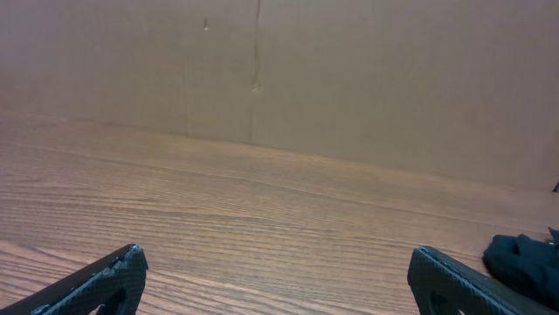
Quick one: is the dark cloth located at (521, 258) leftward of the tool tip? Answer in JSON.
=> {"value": false}
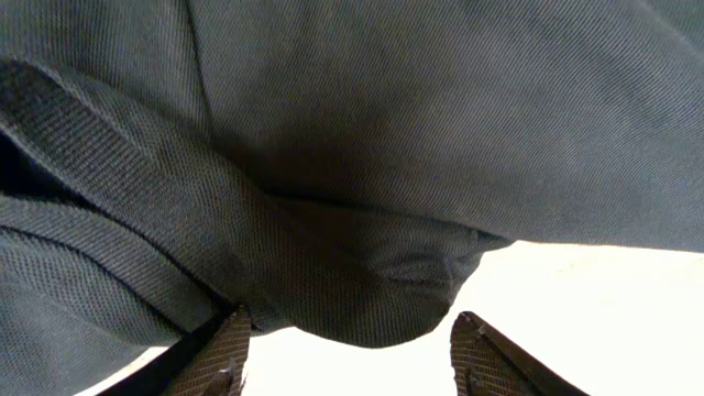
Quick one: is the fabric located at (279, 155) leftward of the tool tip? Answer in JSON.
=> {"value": true}
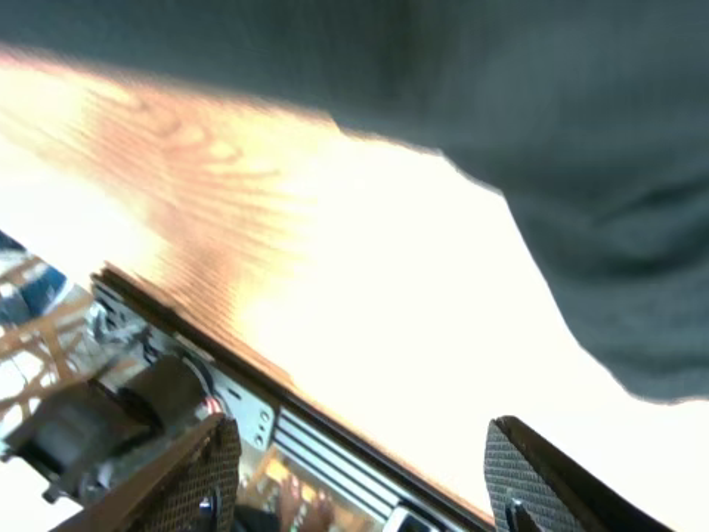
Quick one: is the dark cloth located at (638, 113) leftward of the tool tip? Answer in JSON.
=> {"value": false}
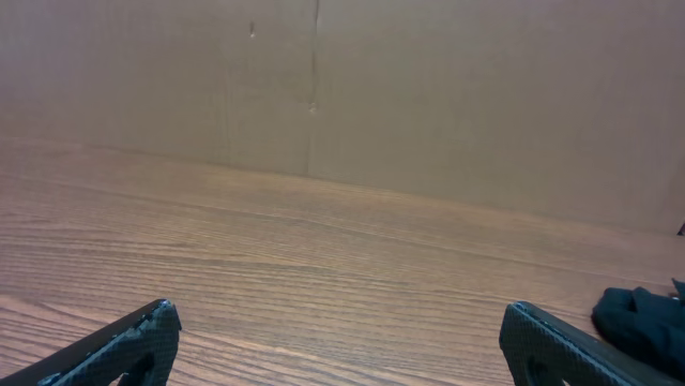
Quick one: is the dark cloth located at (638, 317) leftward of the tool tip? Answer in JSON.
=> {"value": false}
